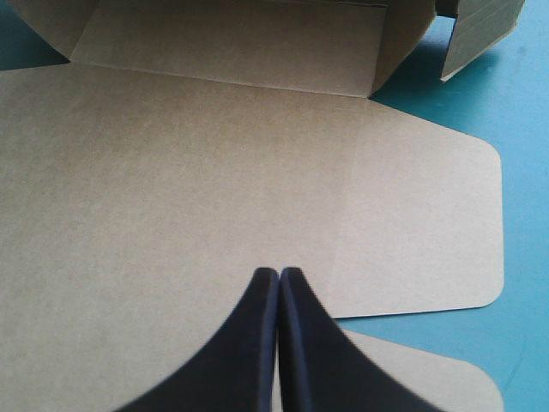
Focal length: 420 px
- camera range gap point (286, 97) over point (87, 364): 9.8 centimetres.
